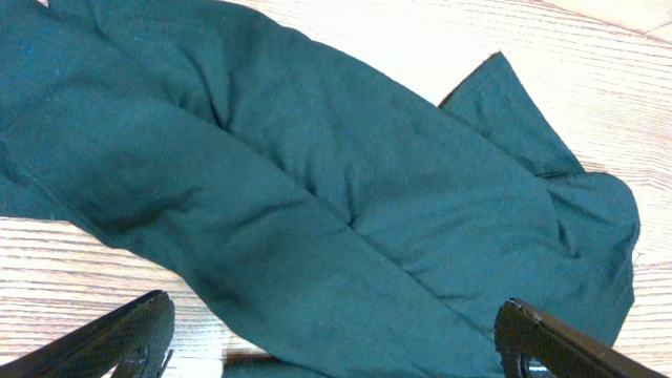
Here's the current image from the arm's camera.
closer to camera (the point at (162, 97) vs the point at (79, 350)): the point at (79, 350)
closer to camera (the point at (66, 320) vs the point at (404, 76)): the point at (66, 320)
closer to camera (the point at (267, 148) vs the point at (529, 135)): the point at (267, 148)
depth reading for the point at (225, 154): 27 cm
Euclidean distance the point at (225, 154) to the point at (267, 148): 3 cm
